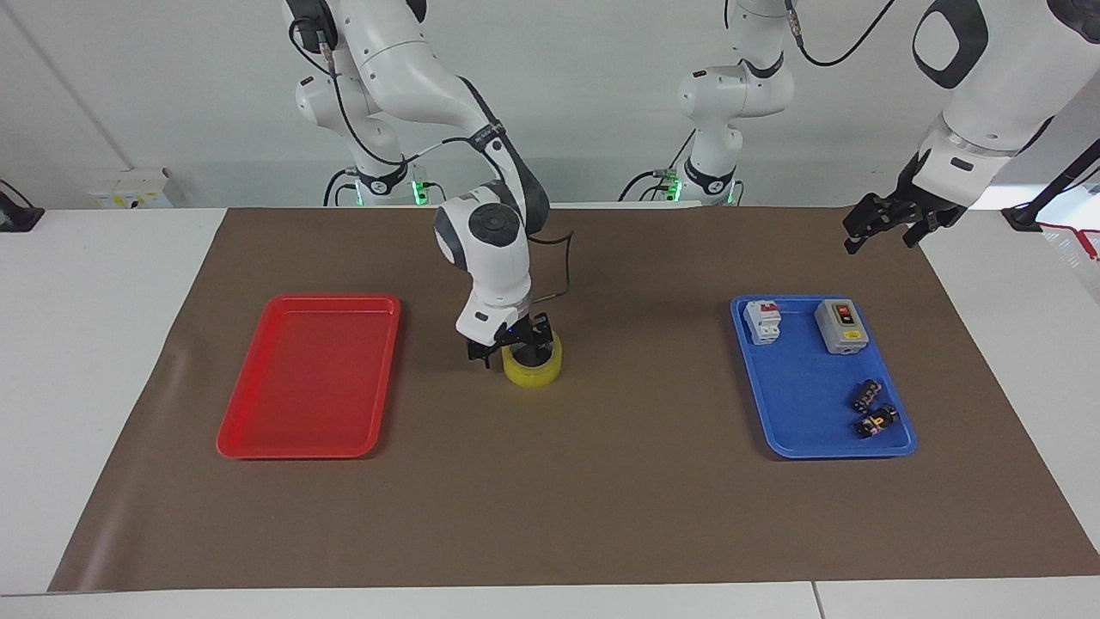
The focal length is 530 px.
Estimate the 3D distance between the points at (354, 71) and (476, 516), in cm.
83.8
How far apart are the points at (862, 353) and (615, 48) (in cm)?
111.4
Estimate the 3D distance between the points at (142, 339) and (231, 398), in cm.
26.2
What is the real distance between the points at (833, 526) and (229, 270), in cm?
123.8
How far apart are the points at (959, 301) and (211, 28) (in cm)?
200.6
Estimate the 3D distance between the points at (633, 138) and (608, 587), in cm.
148.7
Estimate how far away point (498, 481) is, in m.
0.87
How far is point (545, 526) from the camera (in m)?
0.83
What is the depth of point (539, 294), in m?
1.10
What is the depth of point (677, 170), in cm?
141.0
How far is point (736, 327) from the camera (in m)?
1.04
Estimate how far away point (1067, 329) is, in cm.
108.3
